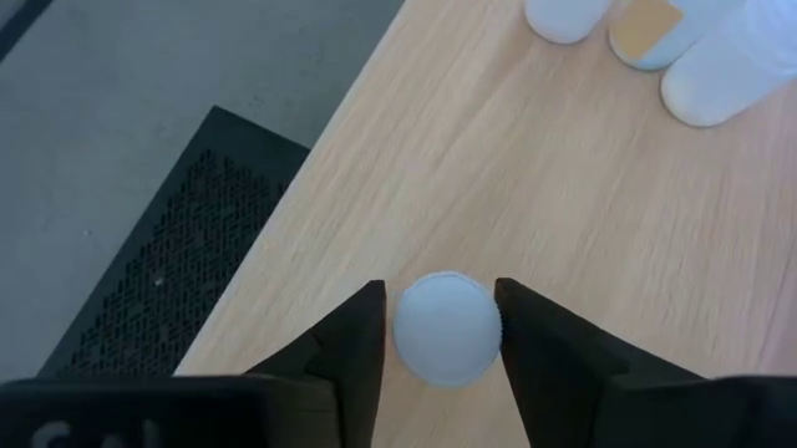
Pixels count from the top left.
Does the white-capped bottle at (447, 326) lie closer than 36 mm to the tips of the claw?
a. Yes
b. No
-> a
